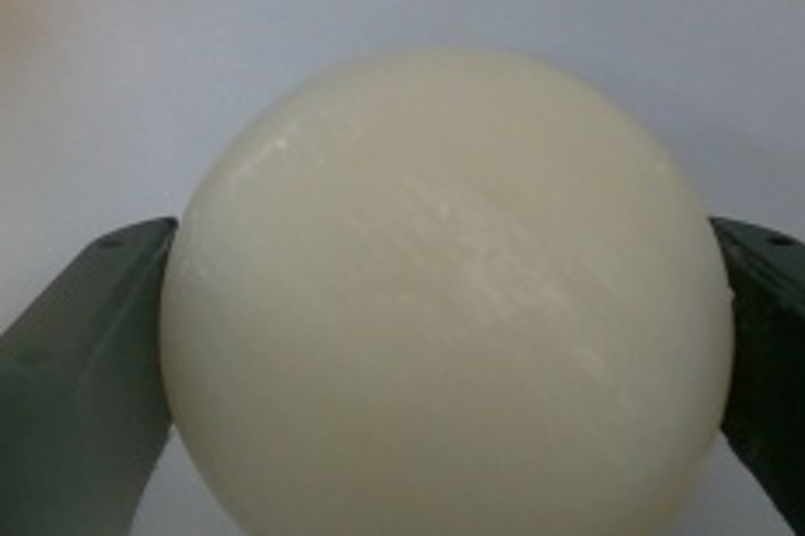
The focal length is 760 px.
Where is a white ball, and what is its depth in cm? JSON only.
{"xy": [446, 324], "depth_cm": 7.4}
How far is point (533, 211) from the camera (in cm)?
7.6
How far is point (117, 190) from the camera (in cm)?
16.0
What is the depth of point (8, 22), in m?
0.18
